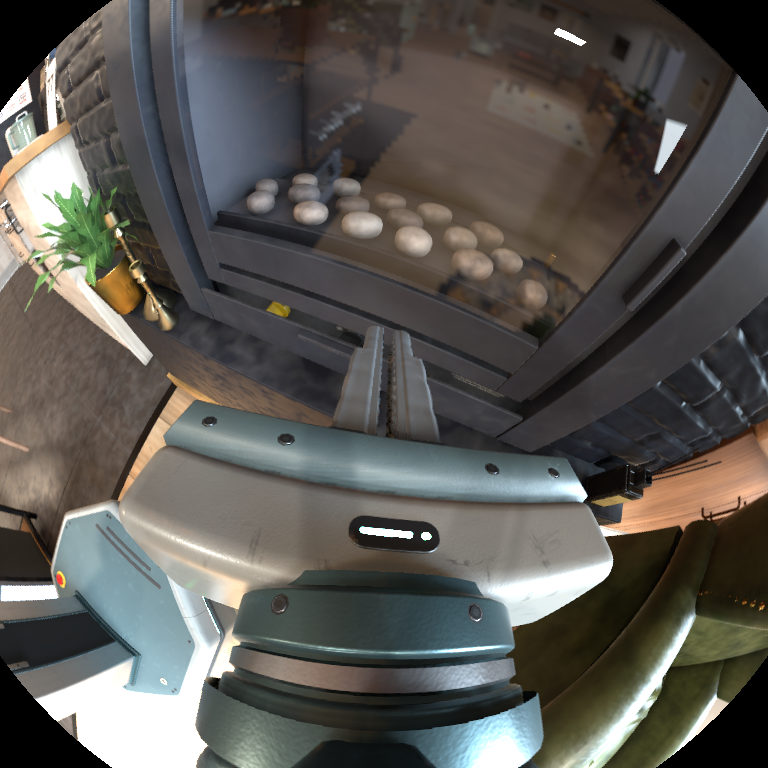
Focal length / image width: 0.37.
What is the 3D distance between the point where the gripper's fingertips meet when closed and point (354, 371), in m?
0.078

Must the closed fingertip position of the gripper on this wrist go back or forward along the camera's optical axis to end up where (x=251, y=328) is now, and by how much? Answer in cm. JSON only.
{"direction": "forward", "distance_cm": 21.3}

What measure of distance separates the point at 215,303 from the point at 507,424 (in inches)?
19.22

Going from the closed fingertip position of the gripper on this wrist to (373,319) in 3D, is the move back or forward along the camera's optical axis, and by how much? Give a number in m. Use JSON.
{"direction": "forward", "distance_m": 0.116}

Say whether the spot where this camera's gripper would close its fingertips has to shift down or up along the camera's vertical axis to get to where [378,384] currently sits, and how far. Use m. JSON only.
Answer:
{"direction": "down", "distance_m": 0.030}

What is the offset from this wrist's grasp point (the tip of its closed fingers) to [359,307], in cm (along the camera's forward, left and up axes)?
(10.1, 2.9, 5.6)

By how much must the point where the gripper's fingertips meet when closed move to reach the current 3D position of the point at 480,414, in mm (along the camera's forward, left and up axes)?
(171, -133, -72)

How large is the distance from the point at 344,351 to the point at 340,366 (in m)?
0.060

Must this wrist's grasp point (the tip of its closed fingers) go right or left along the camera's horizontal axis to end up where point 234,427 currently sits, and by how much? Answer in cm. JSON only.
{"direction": "left", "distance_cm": 4.3}

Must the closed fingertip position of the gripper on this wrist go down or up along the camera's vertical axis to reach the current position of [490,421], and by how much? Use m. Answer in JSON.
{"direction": "down", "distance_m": 0.083}

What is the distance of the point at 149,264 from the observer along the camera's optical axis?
1.429 ft

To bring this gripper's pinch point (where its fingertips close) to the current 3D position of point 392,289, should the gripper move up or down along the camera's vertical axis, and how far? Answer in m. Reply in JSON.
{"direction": "up", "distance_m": 0.063}

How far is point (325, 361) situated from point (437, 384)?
171mm

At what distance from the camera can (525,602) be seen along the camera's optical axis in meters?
0.046

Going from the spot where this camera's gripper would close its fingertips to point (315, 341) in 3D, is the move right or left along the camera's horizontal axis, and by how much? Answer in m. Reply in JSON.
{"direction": "left", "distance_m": 0.091}

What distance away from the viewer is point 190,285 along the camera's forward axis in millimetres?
375

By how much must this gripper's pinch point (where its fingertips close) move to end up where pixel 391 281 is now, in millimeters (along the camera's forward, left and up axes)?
(56, -6, 69)

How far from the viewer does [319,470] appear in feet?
0.213

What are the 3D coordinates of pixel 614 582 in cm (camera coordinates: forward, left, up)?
(32.6, -45.4, -39.1)

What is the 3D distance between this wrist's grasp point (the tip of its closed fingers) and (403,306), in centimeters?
9.2
